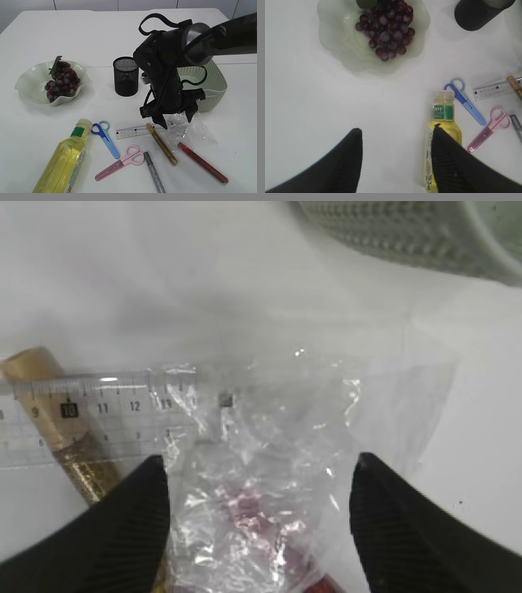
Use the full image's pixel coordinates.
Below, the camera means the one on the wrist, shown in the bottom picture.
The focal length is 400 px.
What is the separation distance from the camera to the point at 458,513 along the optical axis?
9.04 inches

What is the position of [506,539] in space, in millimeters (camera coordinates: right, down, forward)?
(153, 99, 252)

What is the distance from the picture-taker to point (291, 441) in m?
0.18

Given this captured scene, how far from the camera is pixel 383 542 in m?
0.10

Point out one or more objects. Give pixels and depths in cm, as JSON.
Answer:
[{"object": "ruler", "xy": [90, 415], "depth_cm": 13.2}]

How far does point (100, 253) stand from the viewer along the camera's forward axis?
13.2 cm

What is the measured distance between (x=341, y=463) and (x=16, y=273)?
0.493 ft

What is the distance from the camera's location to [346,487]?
19.6 centimetres

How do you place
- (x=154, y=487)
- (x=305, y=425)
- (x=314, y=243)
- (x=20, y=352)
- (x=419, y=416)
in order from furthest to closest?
(x=419, y=416)
(x=305, y=425)
(x=314, y=243)
(x=20, y=352)
(x=154, y=487)

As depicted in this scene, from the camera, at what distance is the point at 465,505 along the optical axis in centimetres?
22.9

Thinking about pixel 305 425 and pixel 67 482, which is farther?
pixel 305 425

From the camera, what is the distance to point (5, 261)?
12.5 cm

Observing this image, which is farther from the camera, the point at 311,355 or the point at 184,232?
the point at 311,355

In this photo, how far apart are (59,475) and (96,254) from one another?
0.265ft

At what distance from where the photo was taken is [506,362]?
8.17 inches

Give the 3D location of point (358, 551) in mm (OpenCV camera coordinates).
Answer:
(27, 48, 113)

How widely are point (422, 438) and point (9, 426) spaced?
178 millimetres

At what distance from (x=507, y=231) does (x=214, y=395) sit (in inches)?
5.87
